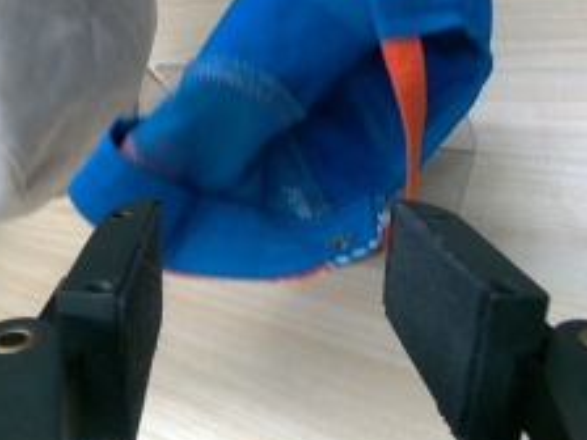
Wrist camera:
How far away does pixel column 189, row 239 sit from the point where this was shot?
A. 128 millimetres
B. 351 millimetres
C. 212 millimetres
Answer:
C
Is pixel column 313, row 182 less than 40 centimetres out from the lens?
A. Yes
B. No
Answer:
A
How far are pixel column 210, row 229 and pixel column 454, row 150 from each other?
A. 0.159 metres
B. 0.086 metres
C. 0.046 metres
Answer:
A
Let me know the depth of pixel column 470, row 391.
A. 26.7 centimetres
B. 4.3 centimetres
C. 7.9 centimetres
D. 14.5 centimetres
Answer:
C
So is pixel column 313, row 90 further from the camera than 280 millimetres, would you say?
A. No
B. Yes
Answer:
A
